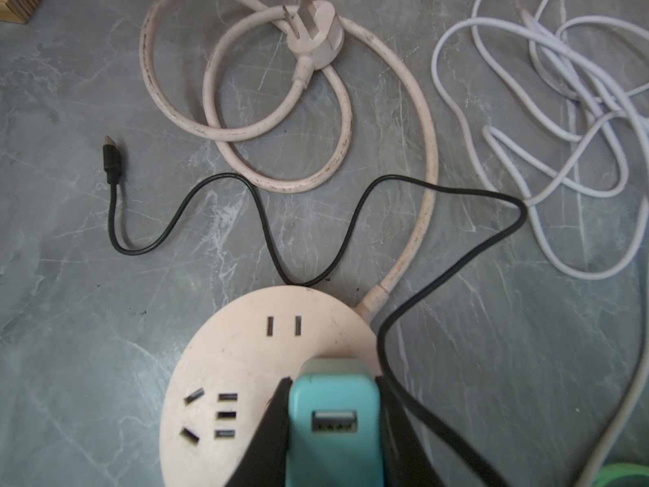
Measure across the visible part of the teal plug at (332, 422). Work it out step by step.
True size ≈ 2.4 cm
Endpoints: (290, 422), (379, 422)
Apparent size = 379 - 290 = 89 px
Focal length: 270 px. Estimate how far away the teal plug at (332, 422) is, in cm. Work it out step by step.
Depth = focal length · true size / apparent size = 270 · 2.4 / 89 = 7.3 cm
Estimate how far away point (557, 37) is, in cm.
20.5
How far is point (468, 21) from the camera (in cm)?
18.5
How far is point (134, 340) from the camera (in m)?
0.149
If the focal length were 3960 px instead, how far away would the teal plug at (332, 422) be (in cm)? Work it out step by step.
Depth = focal length · true size / apparent size = 3960 · 2.4 / 89 = 106.8 cm
